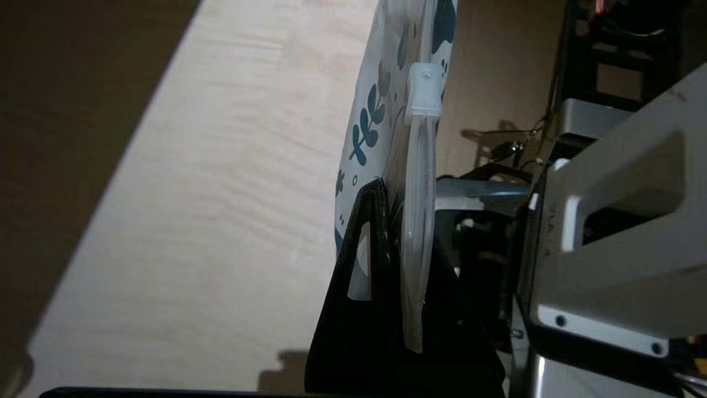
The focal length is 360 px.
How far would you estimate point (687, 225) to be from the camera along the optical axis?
8.50 inches

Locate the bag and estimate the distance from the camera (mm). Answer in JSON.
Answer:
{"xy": [376, 99], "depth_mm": 139}

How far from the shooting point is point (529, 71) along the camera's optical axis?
1.26 m

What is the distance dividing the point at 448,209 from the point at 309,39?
62.0 centimetres

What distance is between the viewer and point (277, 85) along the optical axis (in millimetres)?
277

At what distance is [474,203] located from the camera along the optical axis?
2.756ft

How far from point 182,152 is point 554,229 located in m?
0.37

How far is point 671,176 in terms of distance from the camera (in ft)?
0.96

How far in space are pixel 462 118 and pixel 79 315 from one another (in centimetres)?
116.7

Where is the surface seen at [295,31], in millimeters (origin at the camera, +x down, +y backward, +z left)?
(-141, -294, 51)

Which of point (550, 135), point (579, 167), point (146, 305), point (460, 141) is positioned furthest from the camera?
point (460, 141)

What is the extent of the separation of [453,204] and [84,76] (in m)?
0.72

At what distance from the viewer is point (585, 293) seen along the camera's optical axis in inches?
12.12

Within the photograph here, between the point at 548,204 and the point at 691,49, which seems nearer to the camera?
the point at 548,204

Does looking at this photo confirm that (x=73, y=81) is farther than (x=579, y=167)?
No

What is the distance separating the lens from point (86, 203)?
24.0cm

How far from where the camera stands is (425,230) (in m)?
0.07

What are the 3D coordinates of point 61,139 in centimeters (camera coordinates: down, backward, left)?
(-4.5, -25.4, 21.4)
